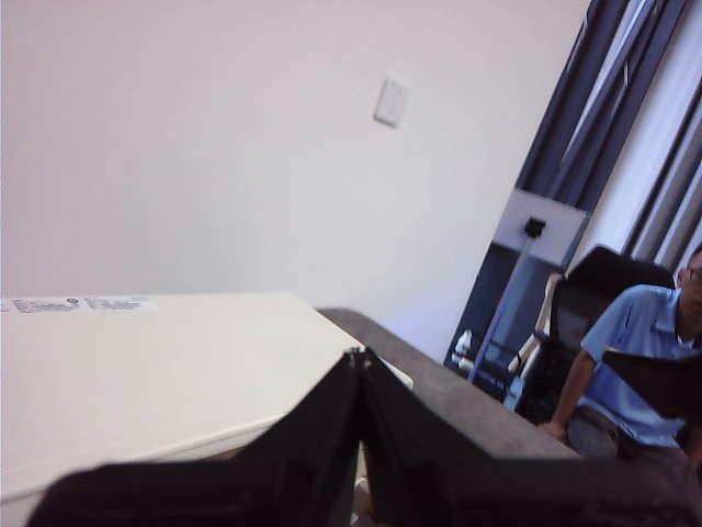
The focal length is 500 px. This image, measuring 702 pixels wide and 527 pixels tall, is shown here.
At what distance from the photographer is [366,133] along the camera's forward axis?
1.007m

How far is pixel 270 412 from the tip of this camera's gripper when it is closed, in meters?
0.251

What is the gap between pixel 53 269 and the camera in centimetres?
69.9

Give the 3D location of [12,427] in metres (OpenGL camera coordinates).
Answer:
(-0.181, -0.085, -0.260)

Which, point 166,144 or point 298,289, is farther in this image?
point 298,289

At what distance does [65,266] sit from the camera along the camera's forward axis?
2.321ft

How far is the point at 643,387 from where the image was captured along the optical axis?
40.1 centimetres

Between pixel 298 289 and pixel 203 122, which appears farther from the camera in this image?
pixel 298 289

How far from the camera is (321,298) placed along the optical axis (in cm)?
114.5

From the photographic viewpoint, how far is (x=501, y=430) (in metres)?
0.921

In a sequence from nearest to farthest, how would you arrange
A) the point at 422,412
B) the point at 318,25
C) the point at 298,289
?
the point at 422,412 → the point at 318,25 → the point at 298,289

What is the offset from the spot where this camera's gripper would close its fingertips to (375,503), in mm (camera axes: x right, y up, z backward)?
(2, -20, 19)

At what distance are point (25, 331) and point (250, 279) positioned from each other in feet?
2.049

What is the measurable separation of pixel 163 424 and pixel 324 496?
25.9 cm

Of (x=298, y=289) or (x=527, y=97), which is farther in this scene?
(x=527, y=97)

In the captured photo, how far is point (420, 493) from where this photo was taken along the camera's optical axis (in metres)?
0.061

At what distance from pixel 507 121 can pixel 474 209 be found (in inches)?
9.97

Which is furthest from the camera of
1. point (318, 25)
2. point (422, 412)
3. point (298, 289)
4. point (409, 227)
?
point (409, 227)

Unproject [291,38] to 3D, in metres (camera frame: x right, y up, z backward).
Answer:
(-0.109, 0.361, -0.801)

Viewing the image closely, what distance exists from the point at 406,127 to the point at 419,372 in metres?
0.524

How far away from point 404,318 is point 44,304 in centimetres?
115.0

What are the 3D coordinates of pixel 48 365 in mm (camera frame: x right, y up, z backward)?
(-196, -64, -316)

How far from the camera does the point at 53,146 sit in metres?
0.633

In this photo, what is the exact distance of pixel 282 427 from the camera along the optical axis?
0.088 metres

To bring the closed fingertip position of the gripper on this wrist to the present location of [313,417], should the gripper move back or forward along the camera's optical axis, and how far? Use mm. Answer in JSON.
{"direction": "back", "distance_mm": 32}

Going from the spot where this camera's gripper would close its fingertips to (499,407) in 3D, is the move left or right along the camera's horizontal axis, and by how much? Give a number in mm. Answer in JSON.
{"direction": "right", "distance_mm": 282}
